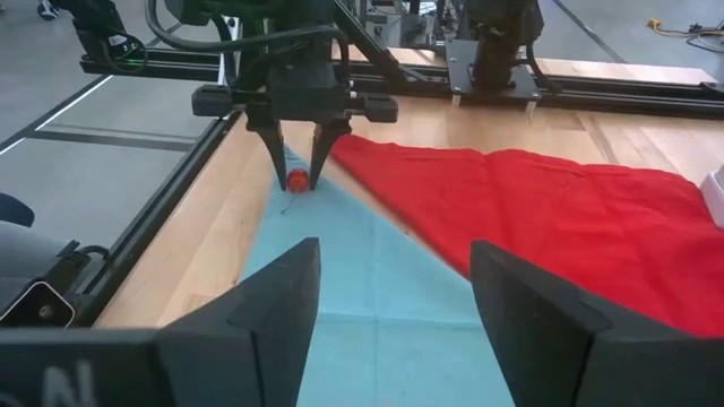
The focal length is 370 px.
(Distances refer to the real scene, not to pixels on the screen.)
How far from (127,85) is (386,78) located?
2451mm

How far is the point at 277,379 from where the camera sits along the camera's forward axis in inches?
2.81

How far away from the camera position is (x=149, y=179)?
1.656 meters

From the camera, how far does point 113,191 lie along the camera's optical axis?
5.223ft

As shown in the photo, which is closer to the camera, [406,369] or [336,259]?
[406,369]

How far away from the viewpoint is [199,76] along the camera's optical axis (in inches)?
22.45

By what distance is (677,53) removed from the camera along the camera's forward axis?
2.912 metres

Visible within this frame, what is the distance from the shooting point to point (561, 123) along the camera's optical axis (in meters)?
0.503

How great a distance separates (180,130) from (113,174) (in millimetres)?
419

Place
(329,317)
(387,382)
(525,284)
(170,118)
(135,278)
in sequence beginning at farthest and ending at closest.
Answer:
1. (170,118)
2. (135,278)
3. (329,317)
4. (387,382)
5. (525,284)

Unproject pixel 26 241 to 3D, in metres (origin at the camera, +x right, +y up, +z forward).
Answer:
(-0.239, -0.029, 0.260)

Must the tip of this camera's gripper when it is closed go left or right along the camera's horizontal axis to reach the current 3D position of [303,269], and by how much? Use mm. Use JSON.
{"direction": "left", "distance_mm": 24}

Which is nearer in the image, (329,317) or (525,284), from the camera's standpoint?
(525,284)

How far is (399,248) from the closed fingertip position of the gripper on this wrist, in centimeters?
22.1

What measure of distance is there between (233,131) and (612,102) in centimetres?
53.2

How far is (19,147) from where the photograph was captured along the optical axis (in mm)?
1824

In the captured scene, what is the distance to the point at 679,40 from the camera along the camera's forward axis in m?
3.156

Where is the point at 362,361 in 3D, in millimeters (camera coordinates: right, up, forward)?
(2, -112, 254)

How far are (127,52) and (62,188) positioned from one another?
4.583 feet

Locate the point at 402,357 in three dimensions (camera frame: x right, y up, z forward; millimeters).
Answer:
(29, -110, 257)

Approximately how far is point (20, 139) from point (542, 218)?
8.125 feet

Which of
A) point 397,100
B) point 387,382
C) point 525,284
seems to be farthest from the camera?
point 397,100

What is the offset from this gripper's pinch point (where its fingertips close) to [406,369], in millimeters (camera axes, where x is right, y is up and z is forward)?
(21, -97, 142)

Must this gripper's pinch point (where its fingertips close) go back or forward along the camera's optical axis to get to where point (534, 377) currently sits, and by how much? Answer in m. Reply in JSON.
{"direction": "back", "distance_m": 0.035}

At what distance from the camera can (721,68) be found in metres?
2.713

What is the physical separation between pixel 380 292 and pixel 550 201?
0.687 ft

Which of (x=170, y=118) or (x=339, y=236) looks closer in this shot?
(x=339, y=236)
